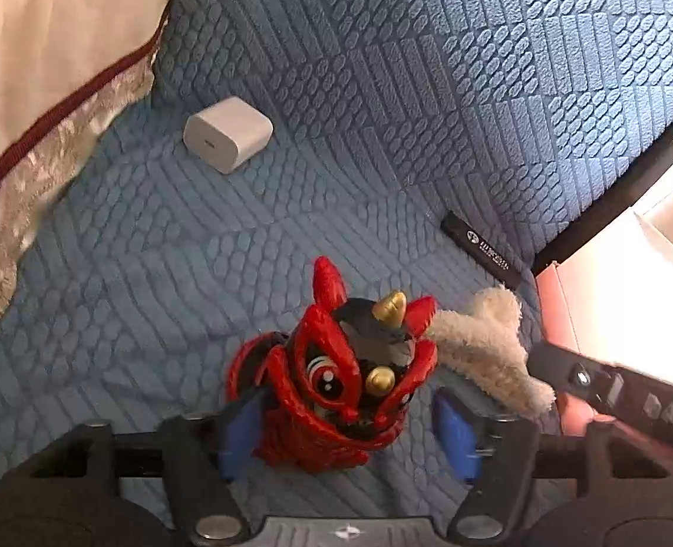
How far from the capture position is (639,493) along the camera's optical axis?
57 millimetres

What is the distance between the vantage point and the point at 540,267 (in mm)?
376

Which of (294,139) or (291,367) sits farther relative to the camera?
(294,139)

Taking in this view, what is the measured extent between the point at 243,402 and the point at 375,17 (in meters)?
0.245

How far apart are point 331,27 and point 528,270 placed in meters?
0.262

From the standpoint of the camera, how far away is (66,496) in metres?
0.059

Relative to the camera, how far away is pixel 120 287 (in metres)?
0.199

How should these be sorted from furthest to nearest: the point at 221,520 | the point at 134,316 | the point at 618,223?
1. the point at 618,223
2. the point at 134,316
3. the point at 221,520

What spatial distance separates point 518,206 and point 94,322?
1.058ft

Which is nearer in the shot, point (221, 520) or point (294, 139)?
point (221, 520)

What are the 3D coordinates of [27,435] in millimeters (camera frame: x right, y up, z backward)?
(-127, -63, -140)

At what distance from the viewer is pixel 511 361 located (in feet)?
0.801

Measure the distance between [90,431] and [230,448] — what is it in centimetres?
3.5

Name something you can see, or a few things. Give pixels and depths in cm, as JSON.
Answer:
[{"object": "white charger cube", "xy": [228, 134], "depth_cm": 26.2}]

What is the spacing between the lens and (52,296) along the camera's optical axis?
178 millimetres

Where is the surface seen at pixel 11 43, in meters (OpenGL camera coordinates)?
(-0.112, 0.081, -0.107)

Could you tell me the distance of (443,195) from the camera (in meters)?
0.356

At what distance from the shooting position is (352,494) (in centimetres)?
19.6
